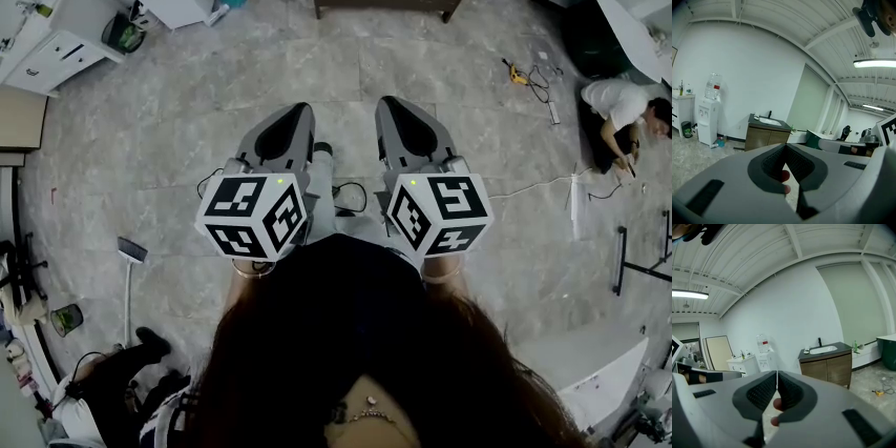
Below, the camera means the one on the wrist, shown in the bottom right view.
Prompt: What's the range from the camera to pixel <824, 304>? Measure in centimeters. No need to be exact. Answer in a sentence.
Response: Relative to the camera, pixel <824, 304> sits at a depth of 116 centimeters.

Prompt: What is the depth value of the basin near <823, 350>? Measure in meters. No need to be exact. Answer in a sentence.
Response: Seen from the camera, the basin near <823, 350> lies at a depth of 1.01 meters.

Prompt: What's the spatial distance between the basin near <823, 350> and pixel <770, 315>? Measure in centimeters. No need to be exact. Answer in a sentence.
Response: The distance of the basin near <823, 350> from pixel <770, 315> is about 131 centimeters.

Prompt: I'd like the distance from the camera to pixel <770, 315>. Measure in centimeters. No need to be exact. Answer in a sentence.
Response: The depth of pixel <770, 315> is 156 centimeters.

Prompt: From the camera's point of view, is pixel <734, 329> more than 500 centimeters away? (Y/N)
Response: N

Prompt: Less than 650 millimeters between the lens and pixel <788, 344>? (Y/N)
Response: N

